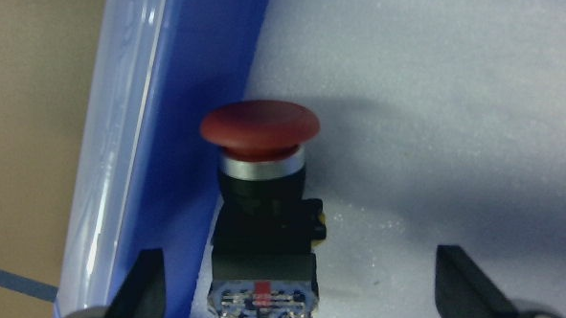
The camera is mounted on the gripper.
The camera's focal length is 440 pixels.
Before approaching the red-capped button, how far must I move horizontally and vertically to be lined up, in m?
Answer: Move 0.011 metres to the left and 0.051 metres up.
